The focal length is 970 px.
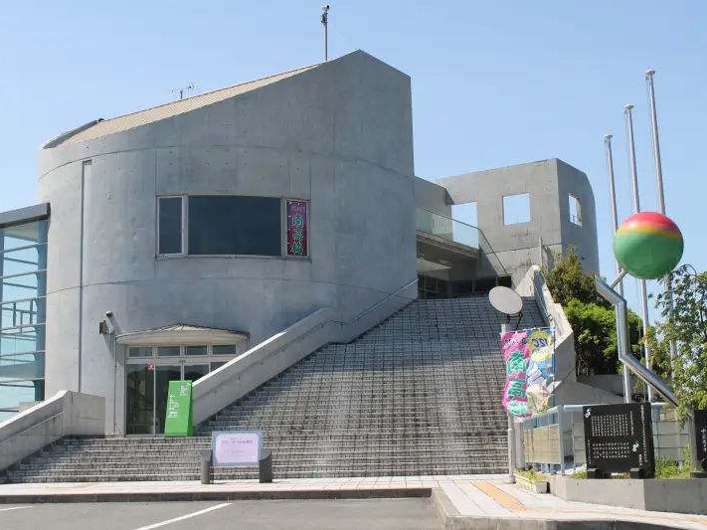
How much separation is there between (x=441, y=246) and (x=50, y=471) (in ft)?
78.1

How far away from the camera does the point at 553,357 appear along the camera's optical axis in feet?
55.6

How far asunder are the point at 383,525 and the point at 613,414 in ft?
12.1

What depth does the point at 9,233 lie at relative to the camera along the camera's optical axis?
33820 millimetres

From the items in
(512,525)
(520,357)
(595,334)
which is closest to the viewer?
(512,525)

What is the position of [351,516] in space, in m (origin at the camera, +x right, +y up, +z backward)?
(-0.03, -3.59, -13.83)

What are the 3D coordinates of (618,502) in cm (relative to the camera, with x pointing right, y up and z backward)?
(354, -318, -1305)

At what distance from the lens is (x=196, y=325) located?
101 feet

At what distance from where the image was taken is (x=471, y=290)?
47675 mm

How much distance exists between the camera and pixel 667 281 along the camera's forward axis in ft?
50.7

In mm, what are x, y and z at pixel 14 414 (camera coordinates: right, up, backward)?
(-11247, -4948, -31959)

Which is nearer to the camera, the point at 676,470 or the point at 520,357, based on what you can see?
the point at 676,470

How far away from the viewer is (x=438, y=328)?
108 ft

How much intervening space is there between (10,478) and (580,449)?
14.3 meters

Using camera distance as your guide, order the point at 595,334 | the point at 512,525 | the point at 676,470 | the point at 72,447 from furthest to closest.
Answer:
the point at 595,334 > the point at 72,447 > the point at 676,470 > the point at 512,525

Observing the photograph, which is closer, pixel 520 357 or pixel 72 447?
pixel 520 357

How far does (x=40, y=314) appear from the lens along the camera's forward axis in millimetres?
33311

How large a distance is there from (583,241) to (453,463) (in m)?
30.5

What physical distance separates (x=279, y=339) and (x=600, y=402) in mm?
9156

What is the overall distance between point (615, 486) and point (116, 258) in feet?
71.2

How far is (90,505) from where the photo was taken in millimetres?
17013

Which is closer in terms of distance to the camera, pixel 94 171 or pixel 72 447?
pixel 72 447

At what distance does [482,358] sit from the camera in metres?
27.9
